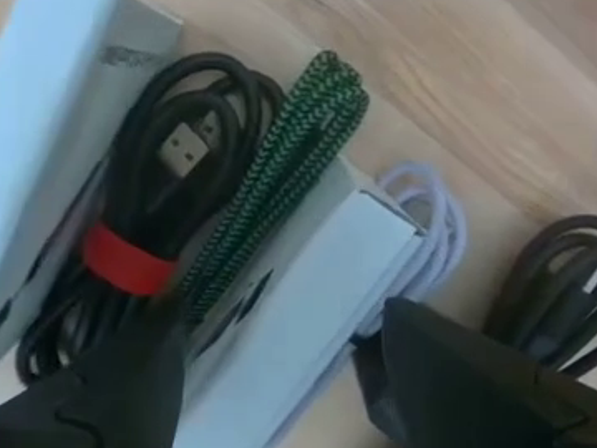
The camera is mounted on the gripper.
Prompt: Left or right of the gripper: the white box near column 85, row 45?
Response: Left.

